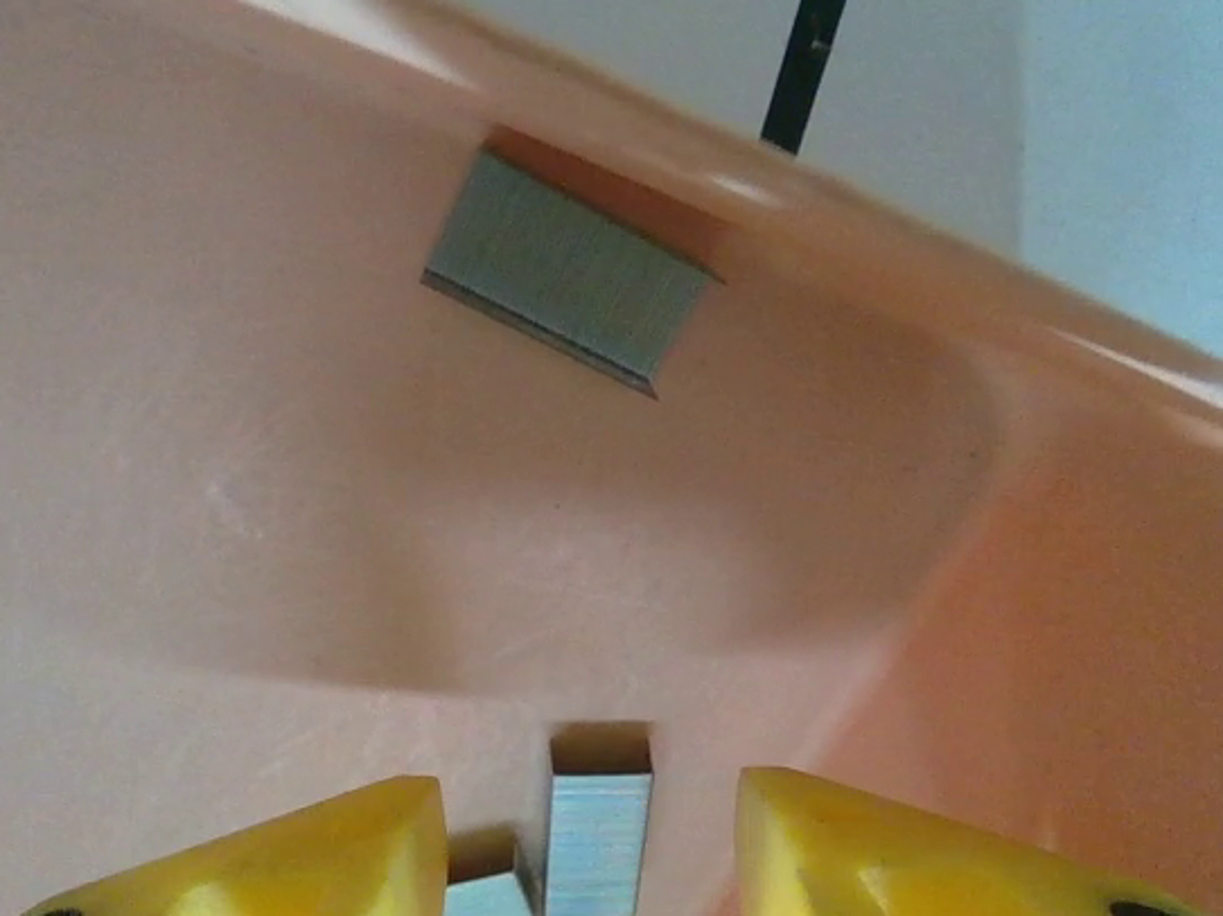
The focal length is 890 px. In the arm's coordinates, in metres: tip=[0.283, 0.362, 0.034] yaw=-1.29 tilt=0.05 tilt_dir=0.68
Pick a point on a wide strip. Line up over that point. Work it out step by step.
Wide strip: pixel (569, 285)
Going straight down, the gripper lands at: (588, 699)
Gap right in the picture ≈ -0.002 m
Gap up in the picture ≈ 0.052 m
Picture right, in the arm's axes = (cos(yaw), sin(yaw)) = (cos(-1.29), sin(-1.29)) = (0.277, -0.961)
Picture up, in the arm's axes = (-sin(yaw), cos(yaw)) = (0.961, 0.277)
Move = gap right × picture right + gap up × picture up = -0.002 × (0.277, -0.961) + 0.052 × (0.961, 0.277) = (0.049, 0.016) m
New position = tip + move = (0.283, 0.362) + (0.049, 0.016) = (0.332, 0.378) m
Distance to move = √(0.049² + 0.016²) = 0.052 m
Lined up before the move (within 0.02 m)? 0.052 ≥ 0.02, so no
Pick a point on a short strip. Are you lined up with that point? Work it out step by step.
Short strip: pixel (596, 844)
Going straight down, the gripper lands at: (588, 699)
Gap right in the picture ≈ 0.001 m
Gap up in the picture ≈ -0.023 m
Picture right, in the arm's axes = (cos(yaw), sin(yaw)) = (cos(-1.29), sin(-1.29)) = (0.277, -0.961)
Picture up, in the arm's axes = (-sin(yaw), cos(yaw)) = (0.961, 0.277)
Move = gap right × picture right + gap up × picture up = 0.001 × (0.277, -0.961) + (-0.023) × (0.961, 0.277) = (-0.022, -0.007) m
New position = tip + move = (0.283, 0.362) + (-0.022, -0.007) = (0.261, 0.355) m
Distance to move = √((-0.022)² + (-0.007)²) = 0.023 m
Lined up (within 0.02 m)? 0.023 ≥ 0.02, so no
